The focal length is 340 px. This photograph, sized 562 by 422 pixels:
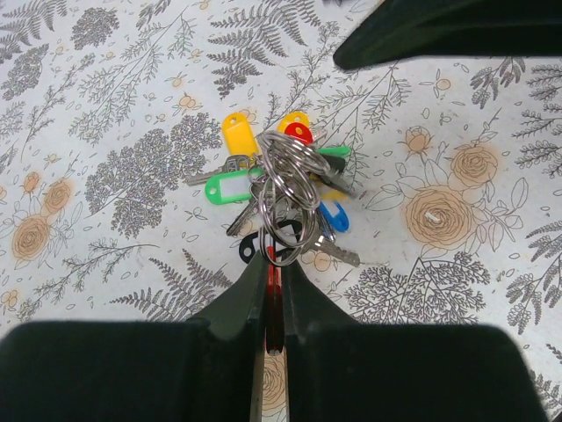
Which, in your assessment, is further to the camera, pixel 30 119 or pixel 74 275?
pixel 30 119

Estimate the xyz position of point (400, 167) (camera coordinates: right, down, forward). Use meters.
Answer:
(0.078, -0.032, 0.227)

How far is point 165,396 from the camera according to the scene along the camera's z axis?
0.03 metres

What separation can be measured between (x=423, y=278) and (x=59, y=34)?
43.6 cm

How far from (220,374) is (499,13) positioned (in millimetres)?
106

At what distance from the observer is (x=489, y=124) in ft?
0.72

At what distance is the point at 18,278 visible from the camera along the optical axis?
280 millimetres

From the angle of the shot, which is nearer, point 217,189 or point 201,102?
point 217,189

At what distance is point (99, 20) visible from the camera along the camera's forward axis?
35.9cm

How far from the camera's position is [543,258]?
19.0 cm

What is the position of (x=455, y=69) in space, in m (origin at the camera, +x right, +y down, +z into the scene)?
(0.122, -0.103, 0.239)

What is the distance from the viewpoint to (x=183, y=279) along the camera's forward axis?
0.793 feet

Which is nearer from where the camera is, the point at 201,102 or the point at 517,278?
the point at 517,278

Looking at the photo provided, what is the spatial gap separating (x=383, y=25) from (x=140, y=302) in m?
0.23

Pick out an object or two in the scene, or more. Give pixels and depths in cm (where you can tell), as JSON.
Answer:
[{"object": "silver keyring", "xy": [285, 177]}, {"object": "table", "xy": [105, 88], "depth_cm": 32.4}, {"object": "keys", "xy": [229, 187], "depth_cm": 25.0}]

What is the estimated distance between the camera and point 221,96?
284mm

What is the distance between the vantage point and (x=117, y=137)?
30.0 centimetres

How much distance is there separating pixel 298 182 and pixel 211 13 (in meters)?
0.26
